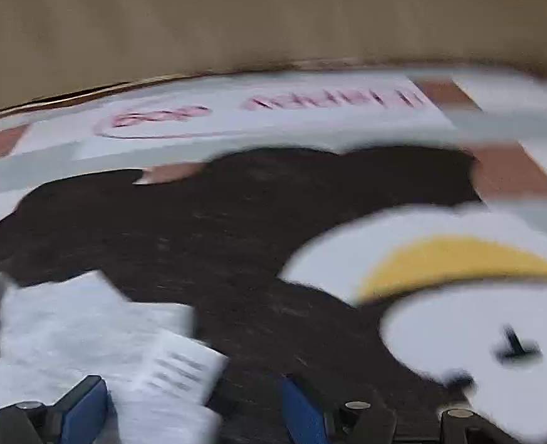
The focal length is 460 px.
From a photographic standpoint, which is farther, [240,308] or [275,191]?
[275,191]

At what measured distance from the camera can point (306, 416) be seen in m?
0.103

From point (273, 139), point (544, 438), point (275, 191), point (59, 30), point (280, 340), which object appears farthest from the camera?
point (59, 30)

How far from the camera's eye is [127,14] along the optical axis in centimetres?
41.8

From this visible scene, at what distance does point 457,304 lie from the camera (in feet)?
0.694

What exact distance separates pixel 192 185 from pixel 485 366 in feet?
0.687

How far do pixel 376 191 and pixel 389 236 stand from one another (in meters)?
0.046

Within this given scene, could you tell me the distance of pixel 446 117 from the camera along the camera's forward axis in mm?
379

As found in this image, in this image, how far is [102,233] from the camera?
0.268 meters

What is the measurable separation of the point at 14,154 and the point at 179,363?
1.073 ft

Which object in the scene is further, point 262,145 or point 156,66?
point 156,66

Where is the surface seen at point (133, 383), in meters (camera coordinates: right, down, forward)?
(-0.044, 0.051, 0.137)

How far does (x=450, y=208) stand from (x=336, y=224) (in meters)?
0.076

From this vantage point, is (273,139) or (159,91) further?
(159,91)

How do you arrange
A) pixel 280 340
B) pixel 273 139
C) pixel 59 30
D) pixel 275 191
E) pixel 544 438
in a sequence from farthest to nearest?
1. pixel 59 30
2. pixel 273 139
3. pixel 275 191
4. pixel 280 340
5. pixel 544 438

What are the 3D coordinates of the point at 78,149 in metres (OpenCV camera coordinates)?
(-0.161, -0.064, 0.365)

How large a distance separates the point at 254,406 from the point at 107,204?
180 millimetres

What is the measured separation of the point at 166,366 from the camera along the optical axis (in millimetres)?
140

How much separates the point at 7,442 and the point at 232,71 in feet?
1.454

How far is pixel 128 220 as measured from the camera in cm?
27.7

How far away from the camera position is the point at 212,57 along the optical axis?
45.2 cm

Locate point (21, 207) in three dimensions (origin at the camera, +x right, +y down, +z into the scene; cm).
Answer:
(-18.0, -1.4, 30.1)

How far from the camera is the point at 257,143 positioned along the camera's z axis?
34.7 cm
